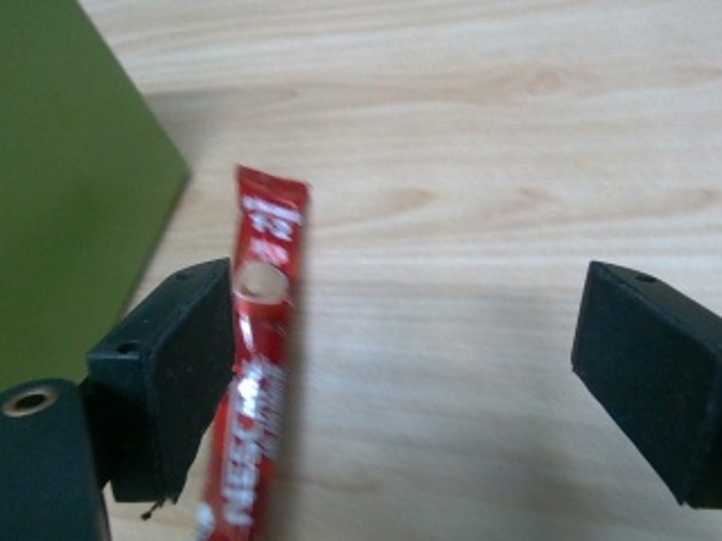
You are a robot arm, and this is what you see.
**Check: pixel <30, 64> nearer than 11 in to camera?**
yes

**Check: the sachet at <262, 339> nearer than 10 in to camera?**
yes

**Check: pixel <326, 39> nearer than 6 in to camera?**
no

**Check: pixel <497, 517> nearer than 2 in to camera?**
no

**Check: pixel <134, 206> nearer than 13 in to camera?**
yes

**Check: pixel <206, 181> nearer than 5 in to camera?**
no

